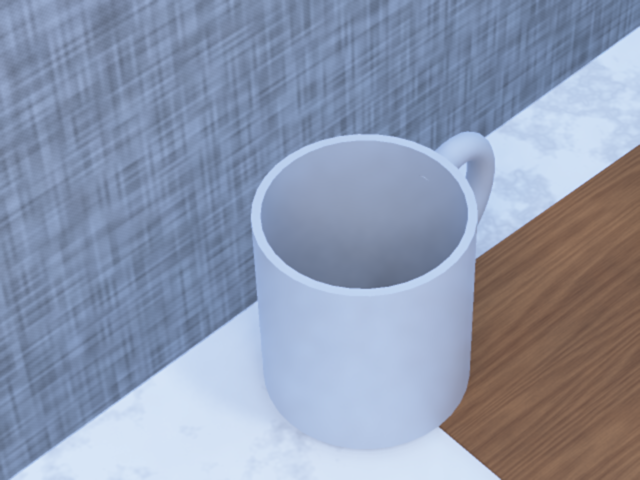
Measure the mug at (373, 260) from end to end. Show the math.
Actual size ≈ 10.5 cm
Opposite edges: (371, 134), (377, 448)
Apparent size = √((377 - 371)² + (448 - 134)²) = 314 px
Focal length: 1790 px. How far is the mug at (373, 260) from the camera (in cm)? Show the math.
Depth = focal length · actual size / apparent size = 1790 · 10.5 / 314 = 59.9 cm
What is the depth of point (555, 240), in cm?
66.1
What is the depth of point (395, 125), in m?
1.010
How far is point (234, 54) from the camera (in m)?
0.871
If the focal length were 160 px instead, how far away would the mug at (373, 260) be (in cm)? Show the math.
Depth = focal length · actual size / apparent size = 160 · 10.5 / 314 = 5.4 cm
